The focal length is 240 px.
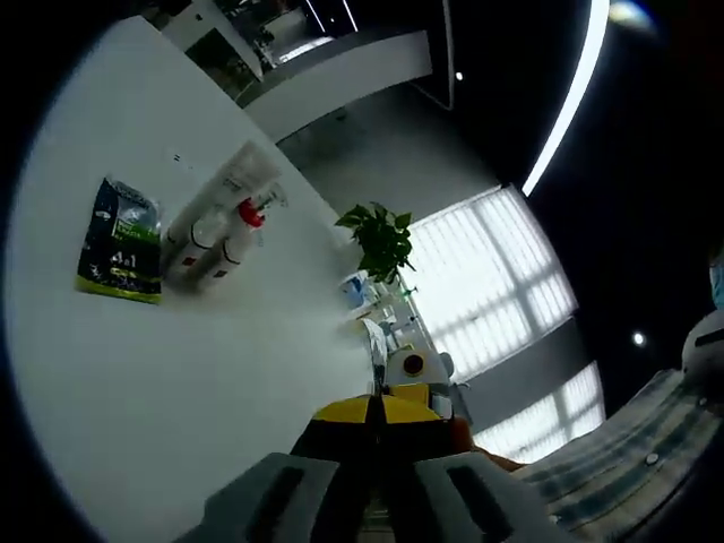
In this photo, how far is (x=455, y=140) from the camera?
8.147 feet

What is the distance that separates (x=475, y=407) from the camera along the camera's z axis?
206.5 centimetres

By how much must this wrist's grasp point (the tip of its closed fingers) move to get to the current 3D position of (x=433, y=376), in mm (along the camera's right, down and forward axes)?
(69, 47, 119)

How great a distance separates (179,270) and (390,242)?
2.795ft

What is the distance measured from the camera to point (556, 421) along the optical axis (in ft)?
5.940

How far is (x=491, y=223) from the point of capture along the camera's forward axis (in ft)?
7.599

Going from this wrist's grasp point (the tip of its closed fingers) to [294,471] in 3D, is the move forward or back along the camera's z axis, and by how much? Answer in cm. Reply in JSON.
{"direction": "back", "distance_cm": 7.3}

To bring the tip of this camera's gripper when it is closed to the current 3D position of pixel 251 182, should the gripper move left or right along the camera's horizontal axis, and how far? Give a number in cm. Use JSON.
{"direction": "left", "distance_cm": 12.2}

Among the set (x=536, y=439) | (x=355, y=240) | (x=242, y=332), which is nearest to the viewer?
(x=242, y=332)

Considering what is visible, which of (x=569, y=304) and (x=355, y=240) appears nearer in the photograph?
(x=355, y=240)

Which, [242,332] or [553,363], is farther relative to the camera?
[553,363]

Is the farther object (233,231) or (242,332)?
(242,332)

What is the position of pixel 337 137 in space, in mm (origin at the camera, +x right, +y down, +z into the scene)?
(-479, -2045, 2794)

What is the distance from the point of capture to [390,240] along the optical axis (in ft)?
3.250

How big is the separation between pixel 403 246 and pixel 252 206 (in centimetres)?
83.7

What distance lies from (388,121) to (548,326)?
3.209 metres

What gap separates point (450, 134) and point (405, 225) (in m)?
2.361

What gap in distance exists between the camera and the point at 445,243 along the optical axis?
7.858 ft

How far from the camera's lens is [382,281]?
3.904 feet

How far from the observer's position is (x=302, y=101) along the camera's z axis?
74.40 inches

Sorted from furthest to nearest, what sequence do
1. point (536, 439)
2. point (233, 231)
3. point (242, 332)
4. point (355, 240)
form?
point (536, 439) > point (355, 240) > point (242, 332) > point (233, 231)

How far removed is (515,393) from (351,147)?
11.441 ft

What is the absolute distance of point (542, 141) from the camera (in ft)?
5.610

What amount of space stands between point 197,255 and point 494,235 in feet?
8.594

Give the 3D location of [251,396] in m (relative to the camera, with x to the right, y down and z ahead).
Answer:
(-0.163, 0.147, 0.268)

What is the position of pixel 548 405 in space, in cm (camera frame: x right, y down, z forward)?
(194.1, 131.3, 187.3)

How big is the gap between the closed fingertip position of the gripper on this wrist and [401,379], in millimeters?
139
